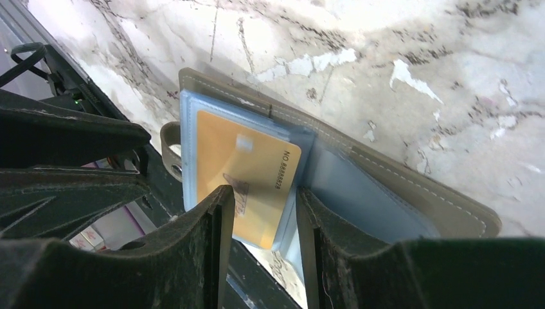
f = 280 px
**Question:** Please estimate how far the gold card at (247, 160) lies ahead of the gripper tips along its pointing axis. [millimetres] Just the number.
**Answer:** 8

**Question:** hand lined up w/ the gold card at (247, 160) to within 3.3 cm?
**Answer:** Yes.

